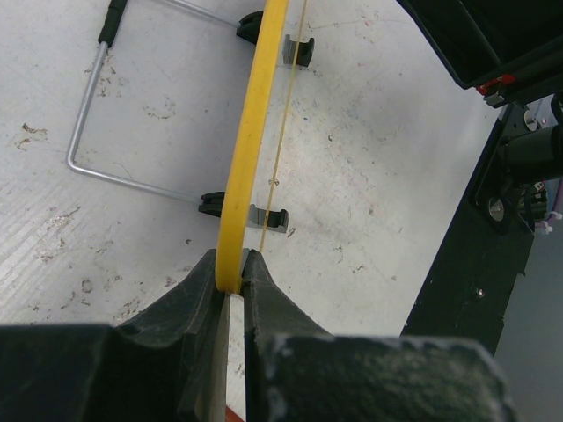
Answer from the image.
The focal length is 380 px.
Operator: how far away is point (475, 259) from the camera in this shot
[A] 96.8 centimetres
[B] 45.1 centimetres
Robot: [B]
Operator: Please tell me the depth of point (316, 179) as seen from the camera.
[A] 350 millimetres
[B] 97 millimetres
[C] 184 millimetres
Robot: [A]
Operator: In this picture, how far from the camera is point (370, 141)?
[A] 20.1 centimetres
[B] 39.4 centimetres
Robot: [B]
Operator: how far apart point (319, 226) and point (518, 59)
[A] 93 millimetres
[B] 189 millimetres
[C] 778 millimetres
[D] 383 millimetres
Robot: [B]
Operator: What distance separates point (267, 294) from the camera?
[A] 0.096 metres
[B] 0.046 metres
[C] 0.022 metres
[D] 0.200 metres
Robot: [A]
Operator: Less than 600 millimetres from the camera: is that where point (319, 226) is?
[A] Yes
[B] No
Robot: [A]
